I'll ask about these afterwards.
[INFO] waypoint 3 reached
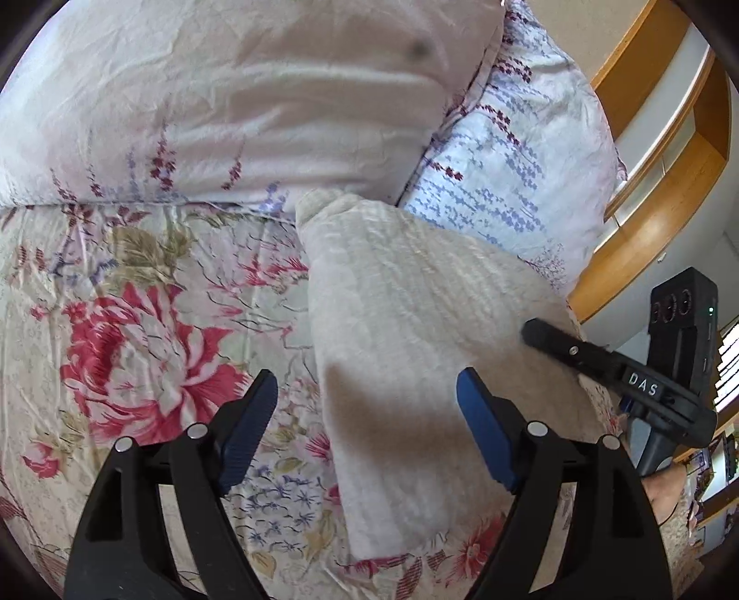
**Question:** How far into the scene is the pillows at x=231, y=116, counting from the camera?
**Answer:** 138 mm

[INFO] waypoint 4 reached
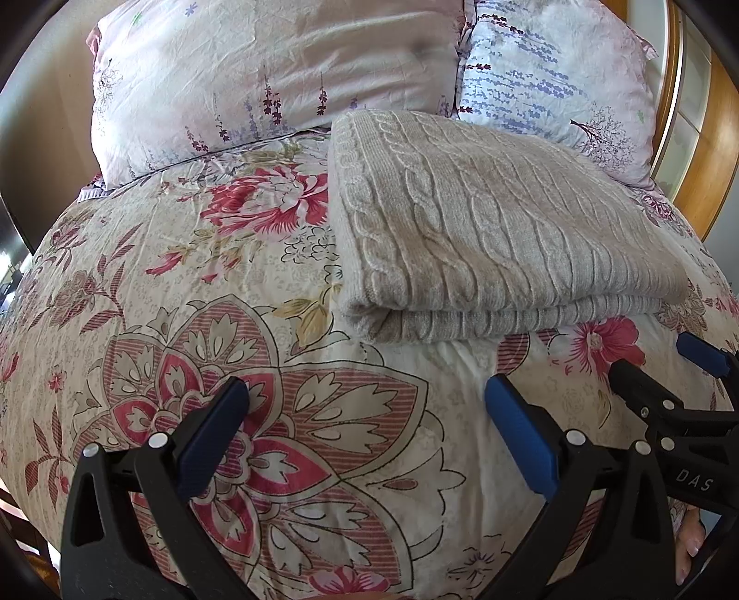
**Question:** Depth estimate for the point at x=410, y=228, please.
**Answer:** 123 mm

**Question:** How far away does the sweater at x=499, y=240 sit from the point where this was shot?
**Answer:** 120 mm

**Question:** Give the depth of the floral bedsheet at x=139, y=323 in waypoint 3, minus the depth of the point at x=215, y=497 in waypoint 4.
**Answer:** 51 mm

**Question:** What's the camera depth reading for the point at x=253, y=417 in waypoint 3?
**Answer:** 84 mm

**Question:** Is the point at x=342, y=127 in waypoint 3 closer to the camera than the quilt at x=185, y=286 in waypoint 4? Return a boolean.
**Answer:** False

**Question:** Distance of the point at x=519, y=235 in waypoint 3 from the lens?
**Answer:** 296 mm

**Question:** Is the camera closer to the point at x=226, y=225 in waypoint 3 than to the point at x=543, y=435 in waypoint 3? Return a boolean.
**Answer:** False

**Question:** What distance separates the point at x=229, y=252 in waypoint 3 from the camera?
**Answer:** 197 mm

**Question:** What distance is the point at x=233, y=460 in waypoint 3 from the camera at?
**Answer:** 66 mm

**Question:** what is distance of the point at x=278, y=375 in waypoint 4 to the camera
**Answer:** 117 mm

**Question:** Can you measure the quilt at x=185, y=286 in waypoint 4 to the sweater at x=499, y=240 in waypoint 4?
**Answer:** 179 mm

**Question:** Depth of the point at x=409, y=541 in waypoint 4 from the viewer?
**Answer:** 74 mm

